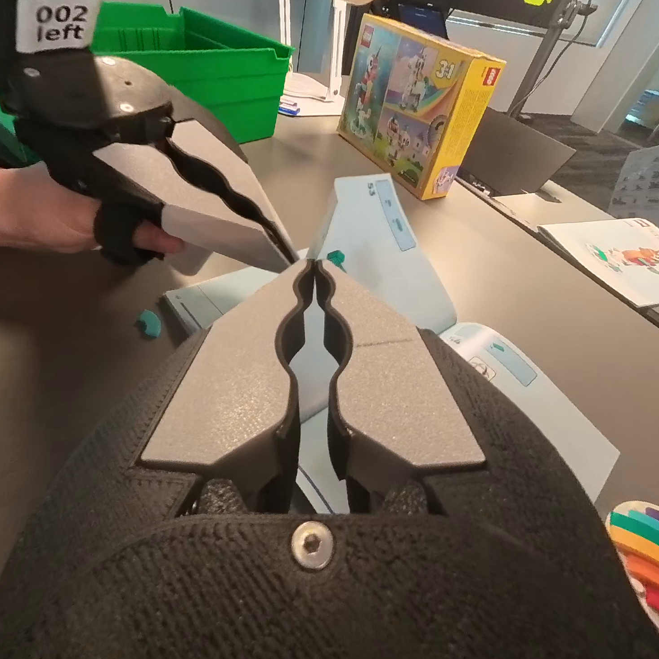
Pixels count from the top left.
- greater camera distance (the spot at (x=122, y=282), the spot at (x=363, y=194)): spot at (x=122, y=282)
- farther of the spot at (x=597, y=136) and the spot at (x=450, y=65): spot at (x=597, y=136)
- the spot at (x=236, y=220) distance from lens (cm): 16.2
